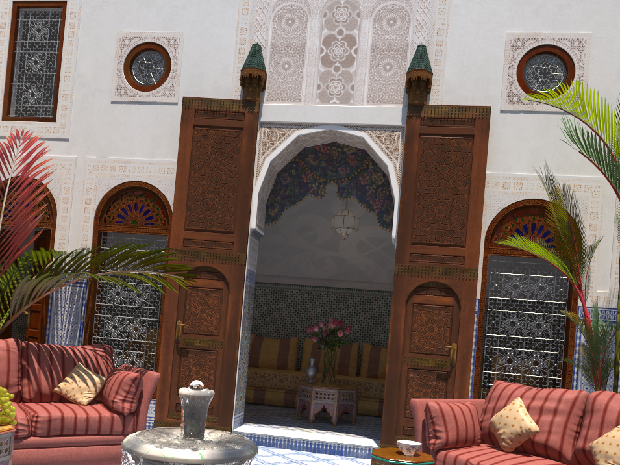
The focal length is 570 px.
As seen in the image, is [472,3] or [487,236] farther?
[472,3]

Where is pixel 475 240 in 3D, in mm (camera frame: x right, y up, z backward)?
(1142, -58, -3955)

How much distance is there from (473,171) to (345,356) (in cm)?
274

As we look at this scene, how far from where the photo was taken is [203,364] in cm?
408

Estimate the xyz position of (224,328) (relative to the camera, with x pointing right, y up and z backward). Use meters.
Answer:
(-0.62, -0.70, -4.11)

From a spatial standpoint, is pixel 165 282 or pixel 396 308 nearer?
pixel 165 282

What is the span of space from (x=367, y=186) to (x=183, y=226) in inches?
56.5

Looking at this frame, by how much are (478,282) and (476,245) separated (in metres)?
0.26

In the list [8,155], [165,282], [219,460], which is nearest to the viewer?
[219,460]

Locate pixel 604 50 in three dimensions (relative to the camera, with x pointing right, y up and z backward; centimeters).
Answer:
(202, 123, -414)

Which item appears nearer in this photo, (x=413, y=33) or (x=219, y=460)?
(x=219, y=460)

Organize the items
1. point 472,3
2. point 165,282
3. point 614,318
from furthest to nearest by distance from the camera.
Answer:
point 472,3 > point 614,318 > point 165,282

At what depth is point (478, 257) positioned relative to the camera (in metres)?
3.93

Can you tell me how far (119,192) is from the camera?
4532 millimetres

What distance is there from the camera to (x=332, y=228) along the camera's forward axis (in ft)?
18.6

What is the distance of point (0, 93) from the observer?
482 centimetres

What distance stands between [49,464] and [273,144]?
2644 millimetres

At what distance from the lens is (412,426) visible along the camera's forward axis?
379 centimetres

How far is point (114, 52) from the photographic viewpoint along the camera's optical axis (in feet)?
15.5

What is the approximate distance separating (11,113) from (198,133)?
1.65 m

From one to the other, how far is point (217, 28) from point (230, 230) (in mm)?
1575

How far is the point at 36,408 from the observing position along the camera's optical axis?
2.99 metres

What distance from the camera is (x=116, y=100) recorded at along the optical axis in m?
4.65
